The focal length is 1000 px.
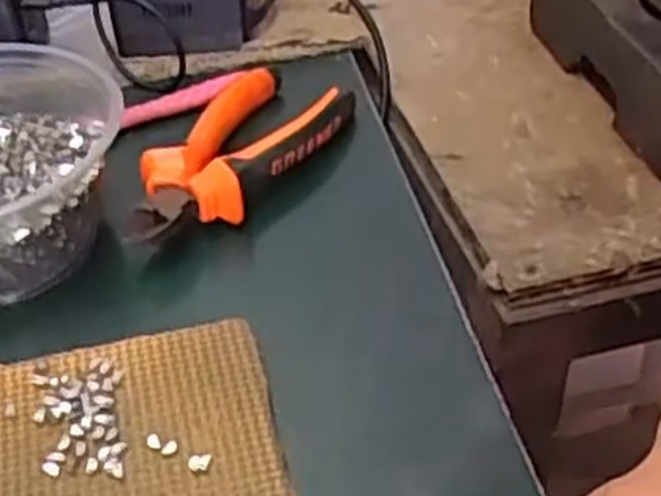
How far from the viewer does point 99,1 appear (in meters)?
0.541

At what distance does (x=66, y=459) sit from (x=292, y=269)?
0.139m

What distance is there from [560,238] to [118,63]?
26.2 cm

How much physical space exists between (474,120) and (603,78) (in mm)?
74

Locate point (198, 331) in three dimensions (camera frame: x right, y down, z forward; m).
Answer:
(-0.053, 0.034, 0.400)

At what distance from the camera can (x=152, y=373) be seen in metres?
0.382

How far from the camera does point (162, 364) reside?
15.22 inches

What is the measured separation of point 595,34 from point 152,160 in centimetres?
25.3

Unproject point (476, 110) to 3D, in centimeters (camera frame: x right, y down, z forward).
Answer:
(8.3, -7.8, 56.5)

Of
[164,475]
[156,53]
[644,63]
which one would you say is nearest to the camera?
[164,475]

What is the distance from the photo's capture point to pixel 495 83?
58.6cm

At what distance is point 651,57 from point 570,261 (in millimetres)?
118

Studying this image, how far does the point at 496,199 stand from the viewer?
50.1cm

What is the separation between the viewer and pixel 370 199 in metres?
0.478

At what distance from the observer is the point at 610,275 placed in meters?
0.461

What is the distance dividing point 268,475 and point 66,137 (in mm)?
205

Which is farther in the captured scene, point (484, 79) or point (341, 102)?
point (484, 79)

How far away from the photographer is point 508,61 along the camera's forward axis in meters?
0.605

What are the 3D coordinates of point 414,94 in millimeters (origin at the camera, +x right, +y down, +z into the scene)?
(48, -88, 574)

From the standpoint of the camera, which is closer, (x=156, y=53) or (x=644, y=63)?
(x=644, y=63)

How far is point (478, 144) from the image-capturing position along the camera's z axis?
540mm

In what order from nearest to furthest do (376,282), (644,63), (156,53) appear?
(376,282), (644,63), (156,53)
